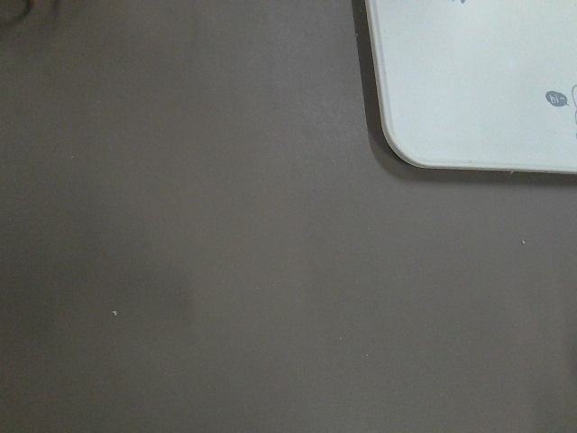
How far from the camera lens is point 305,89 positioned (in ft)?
1.021

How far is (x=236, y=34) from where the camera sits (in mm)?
304

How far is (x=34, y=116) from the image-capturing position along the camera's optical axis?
248 mm

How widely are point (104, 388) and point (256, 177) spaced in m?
0.154

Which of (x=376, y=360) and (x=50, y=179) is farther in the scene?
(x=376, y=360)

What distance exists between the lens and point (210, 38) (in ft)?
0.974

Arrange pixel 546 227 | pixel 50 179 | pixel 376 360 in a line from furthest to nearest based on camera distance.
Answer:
pixel 546 227 > pixel 376 360 > pixel 50 179

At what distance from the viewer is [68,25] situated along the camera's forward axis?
26.7 centimetres

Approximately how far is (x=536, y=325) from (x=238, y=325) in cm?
23.8

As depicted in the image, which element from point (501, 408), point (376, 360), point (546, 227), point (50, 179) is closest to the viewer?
point (50, 179)

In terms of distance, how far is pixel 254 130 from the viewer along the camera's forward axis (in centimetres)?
29.0

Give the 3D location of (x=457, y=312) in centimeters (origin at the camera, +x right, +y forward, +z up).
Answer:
(12.4, 30.8, -6.9)

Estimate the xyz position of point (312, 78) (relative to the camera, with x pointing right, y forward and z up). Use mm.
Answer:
(18, 316, 105)

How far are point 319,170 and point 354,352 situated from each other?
4.96 inches

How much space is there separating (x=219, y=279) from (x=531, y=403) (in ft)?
0.819

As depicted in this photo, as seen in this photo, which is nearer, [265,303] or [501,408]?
[265,303]

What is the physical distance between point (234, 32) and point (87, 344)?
8.97 inches

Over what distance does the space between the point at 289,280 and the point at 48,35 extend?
0.217 m

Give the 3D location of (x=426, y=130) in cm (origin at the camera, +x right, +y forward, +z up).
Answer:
(11.0, 33.6, 7.1)

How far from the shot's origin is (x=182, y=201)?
0.263 metres

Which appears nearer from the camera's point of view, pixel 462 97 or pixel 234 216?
pixel 234 216

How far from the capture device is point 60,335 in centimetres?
22.6

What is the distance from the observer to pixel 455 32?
0.375 metres
